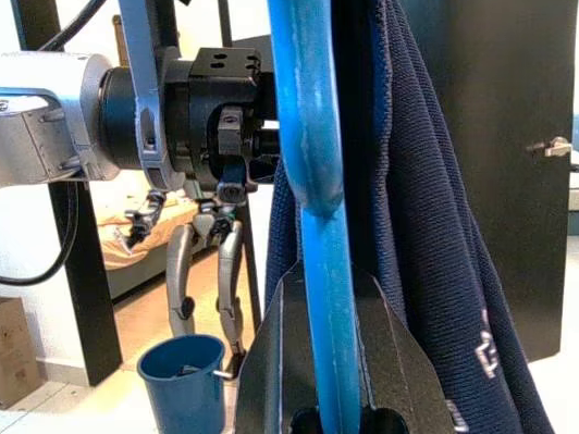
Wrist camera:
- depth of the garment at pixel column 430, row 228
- 4.7in.
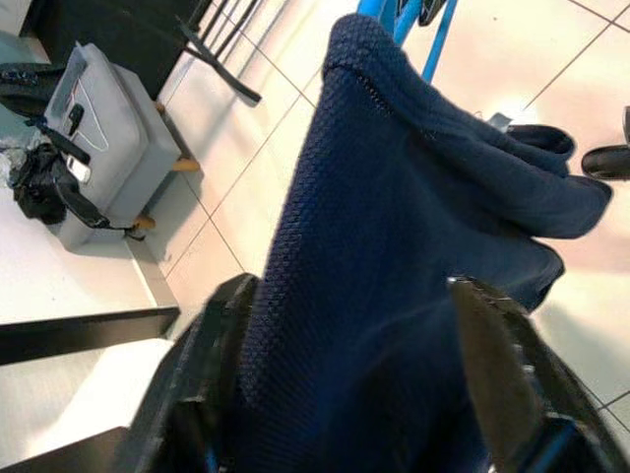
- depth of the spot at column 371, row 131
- 3.3in.
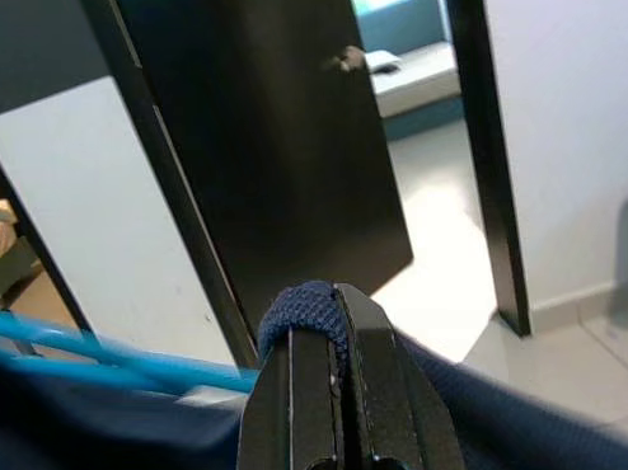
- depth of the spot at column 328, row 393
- 3.0in.
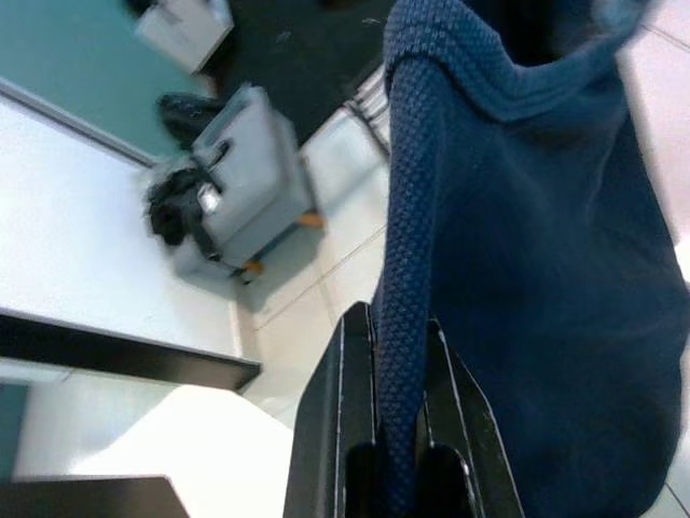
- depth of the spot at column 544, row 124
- 4.4in.
